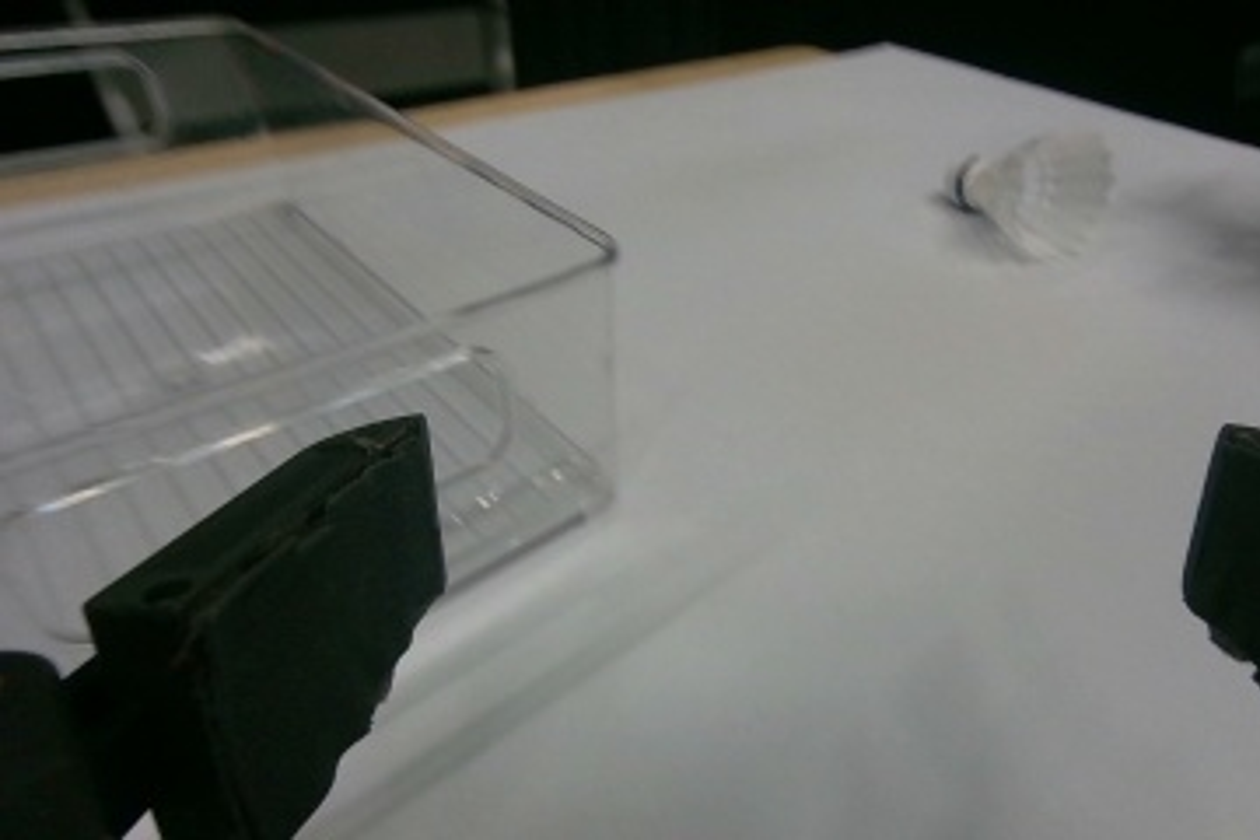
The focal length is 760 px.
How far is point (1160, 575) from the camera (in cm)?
21.5
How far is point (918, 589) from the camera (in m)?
0.203
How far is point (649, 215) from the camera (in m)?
0.362
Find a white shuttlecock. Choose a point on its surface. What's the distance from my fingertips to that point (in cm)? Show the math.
Where the fingertips would meet: pixel (807, 471), depth ~ 11.4 cm
White shuttlecock: pixel (1037, 190), depth ~ 36.5 cm
Ahead = object depth - fingertip depth = 36.5 - 11.4 = 25.1 cm
Right of the fingertips ~ 13.3 cm
Down from the fingertips ~ -11.8 cm
Distance = sqrt(ahead**2 + right**2 + down**2) = sqrt(25.1**2 + 13.3**2 + (-11.8)**2) = 30.8 cm
